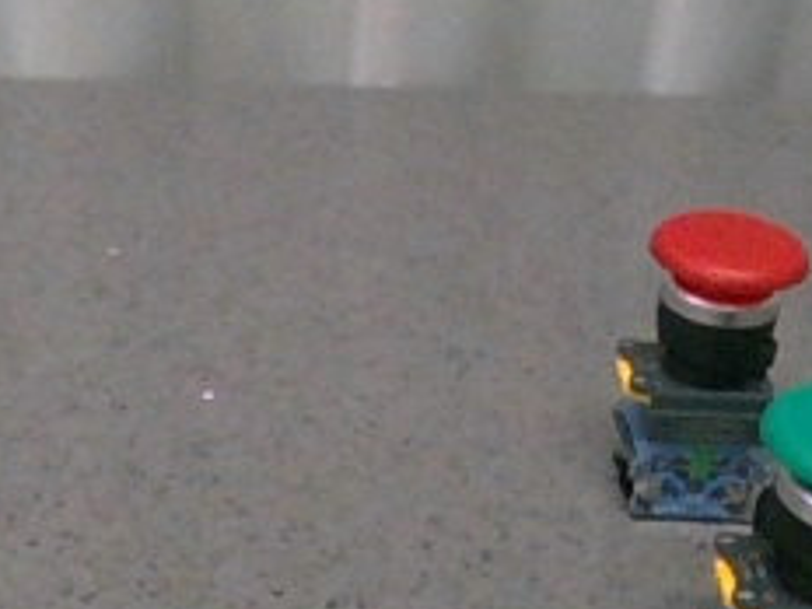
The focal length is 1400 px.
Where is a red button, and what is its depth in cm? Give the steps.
Pixel: (736, 257)
Endpoints: (656, 259), (806, 259)
Apparent span = 806 - 656 = 150 px
Actual span ≈ 3.5 cm
Distance = focal length * actual span / apparent span = 1400 * 3.5 / 150 = 32.7 cm
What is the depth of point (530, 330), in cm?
45.0
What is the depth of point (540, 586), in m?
0.338
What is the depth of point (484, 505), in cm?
36.7
